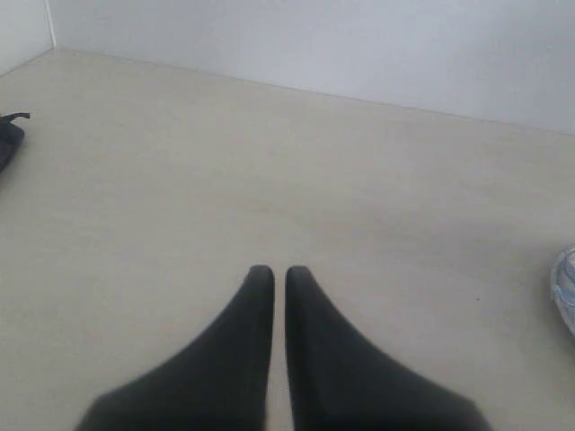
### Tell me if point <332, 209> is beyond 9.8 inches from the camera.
yes

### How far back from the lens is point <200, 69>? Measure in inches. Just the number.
26.6

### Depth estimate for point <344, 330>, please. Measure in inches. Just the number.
3.3

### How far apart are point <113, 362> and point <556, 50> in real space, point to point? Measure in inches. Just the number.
24.6

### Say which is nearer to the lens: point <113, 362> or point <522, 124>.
point <113, 362>

